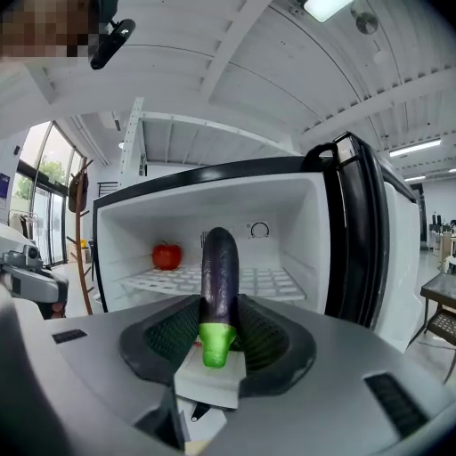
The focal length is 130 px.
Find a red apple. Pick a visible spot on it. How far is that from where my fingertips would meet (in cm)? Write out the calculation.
Where the fingertips would meet: pixel (210, 291), depth ≈ 10.7 cm
Red apple: pixel (166, 256), depth ≈ 33.8 cm
Forward = object depth - fingertip depth = 33.8 - 10.7 = 23.1 cm
Right of the fingertips ≈ -13.4 cm
Down from the fingertips ≈ 2.2 cm
Total distance = √(forward² + right² + down²) = √(23.1² + (-13.4)² + 2.2²) = 26.8 cm
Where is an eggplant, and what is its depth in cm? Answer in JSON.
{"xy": [219, 272], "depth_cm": 11.5}
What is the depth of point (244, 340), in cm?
8.8
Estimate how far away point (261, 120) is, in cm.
163.3
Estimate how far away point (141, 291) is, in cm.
29.8
